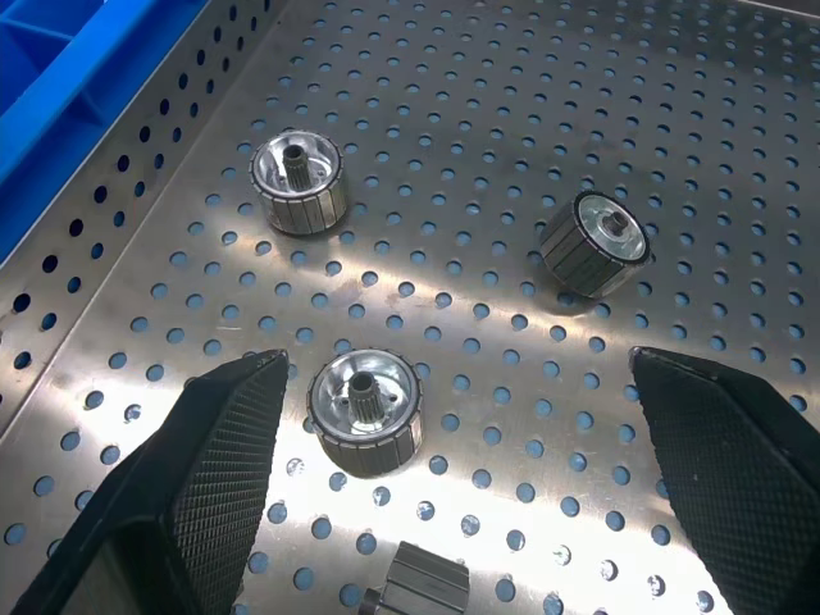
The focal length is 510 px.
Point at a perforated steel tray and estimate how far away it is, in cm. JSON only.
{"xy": [474, 114], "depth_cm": 25.8}
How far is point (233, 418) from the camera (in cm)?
7.5
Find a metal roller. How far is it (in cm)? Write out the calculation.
Position in the image: (297, 169)
Edges: (281, 133), (323, 229)
Span in pixels = sqrt((323 - 281)^2 + (229 - 133)^2) = 105 px
Physical span: about 4.3 cm
Distance from the camera = focal length * physical span / span in pixels = 510 * 4.3 / 105 = 20.9 cm
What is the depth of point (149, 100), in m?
0.197
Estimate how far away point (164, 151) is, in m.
0.216
